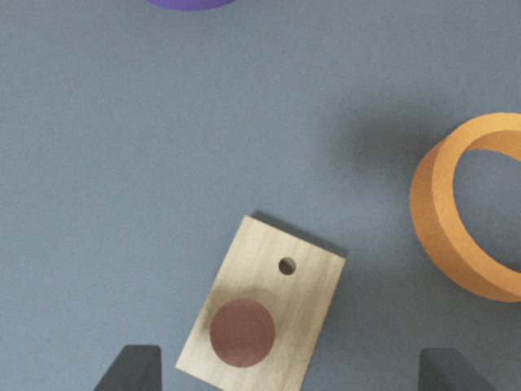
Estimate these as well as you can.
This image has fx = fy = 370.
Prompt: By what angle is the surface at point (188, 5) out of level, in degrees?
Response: 90°.

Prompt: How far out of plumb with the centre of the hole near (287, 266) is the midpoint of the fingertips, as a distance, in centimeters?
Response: 4cm.

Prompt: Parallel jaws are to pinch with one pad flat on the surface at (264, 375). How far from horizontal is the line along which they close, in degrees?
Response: 90°.

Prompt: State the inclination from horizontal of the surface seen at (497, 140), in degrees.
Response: 90°.

